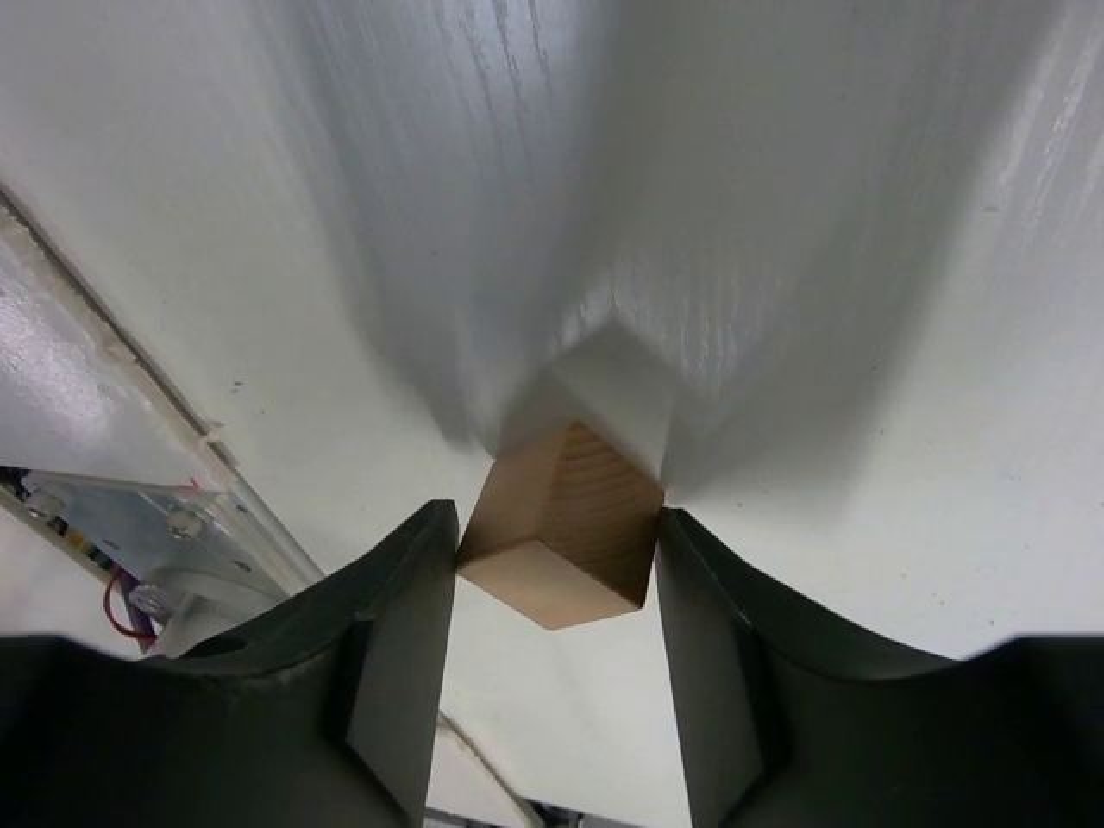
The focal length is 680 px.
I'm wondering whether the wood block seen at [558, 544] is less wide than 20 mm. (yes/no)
No
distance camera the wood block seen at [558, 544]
12 cm
